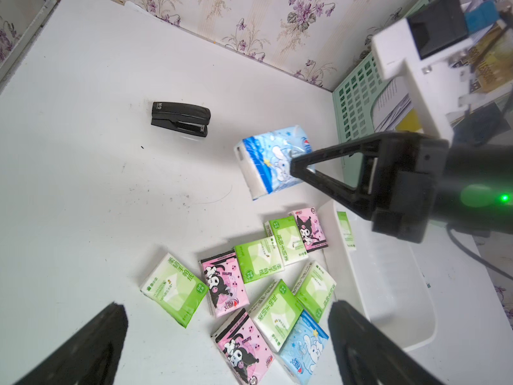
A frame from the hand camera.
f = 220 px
- Tell me which is closer to the gripper: the black stapler or the blue pack @ 300,352.
= blue pack
- How far past the fingertips, in the pointing direction, is the light green pack @ 172,285? Use inches. Digits only.
= 5.2
- how far left or right do the fingers have to go to be in line with the light green pack @ 172,285
Use inches. Digits only. Count left as positive.
= 2.9
- How far would the fingers have to move in a straight line to touch the box @ 276,310? Use inches. Digits only.
= 9.9
